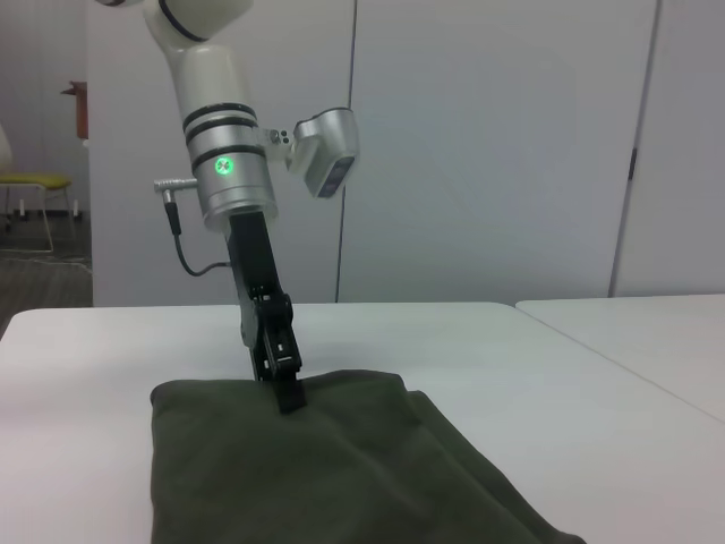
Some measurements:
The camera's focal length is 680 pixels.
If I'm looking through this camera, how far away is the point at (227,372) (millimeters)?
Roughly 606 millimeters
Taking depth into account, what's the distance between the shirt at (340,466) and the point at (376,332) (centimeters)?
Roughly 36.3 centimeters
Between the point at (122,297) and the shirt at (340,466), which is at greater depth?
The point at (122,297)
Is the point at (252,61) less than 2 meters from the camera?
Yes
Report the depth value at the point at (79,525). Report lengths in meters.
Roughly 0.377 meters
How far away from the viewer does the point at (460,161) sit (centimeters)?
Roughly 96.7 centimeters
